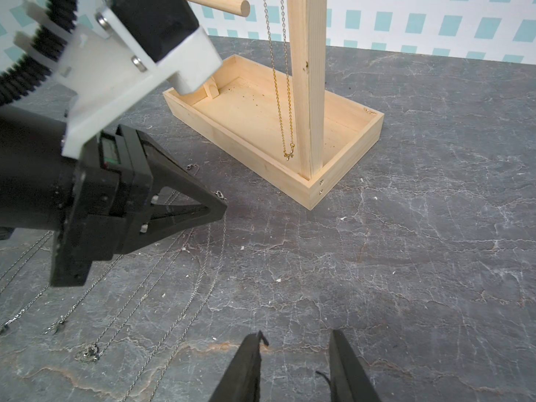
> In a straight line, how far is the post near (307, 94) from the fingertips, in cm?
about 18.0 cm
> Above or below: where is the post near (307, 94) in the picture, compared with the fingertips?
above
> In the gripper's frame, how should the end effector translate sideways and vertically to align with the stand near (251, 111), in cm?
7.4 cm left; 4.7 cm up
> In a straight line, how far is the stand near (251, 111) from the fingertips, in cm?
about 38.0 cm
